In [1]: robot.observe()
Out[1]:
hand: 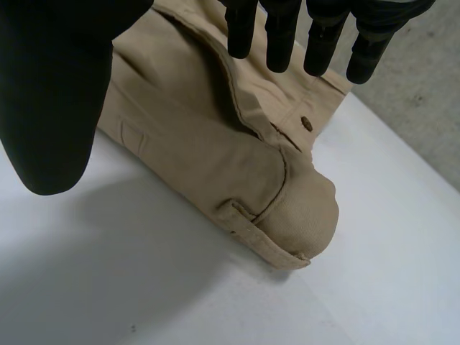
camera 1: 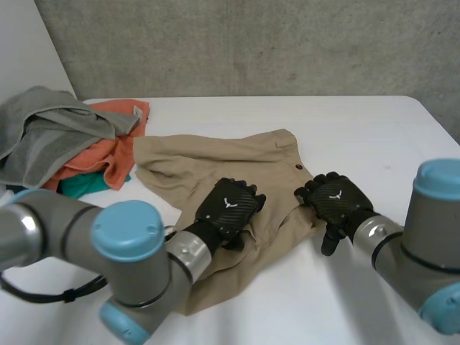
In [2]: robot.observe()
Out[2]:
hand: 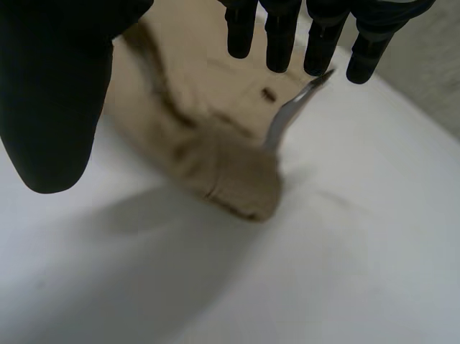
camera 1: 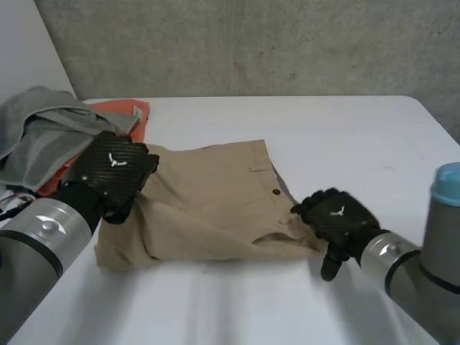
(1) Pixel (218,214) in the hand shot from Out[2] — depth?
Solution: 189mm
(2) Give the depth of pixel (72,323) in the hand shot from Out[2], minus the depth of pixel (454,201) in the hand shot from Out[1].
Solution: -371mm
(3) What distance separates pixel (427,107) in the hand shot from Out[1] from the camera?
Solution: 558mm
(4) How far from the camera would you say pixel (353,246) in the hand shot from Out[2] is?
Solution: 222mm
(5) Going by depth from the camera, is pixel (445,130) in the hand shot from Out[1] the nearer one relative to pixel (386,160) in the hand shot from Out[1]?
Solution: No
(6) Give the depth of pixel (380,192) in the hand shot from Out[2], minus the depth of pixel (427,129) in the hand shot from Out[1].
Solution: -270mm
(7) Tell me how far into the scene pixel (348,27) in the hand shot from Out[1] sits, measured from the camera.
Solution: 615mm
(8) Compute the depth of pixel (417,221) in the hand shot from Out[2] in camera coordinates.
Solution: 287mm
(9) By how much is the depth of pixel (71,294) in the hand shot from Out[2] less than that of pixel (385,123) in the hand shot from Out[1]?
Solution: 483mm
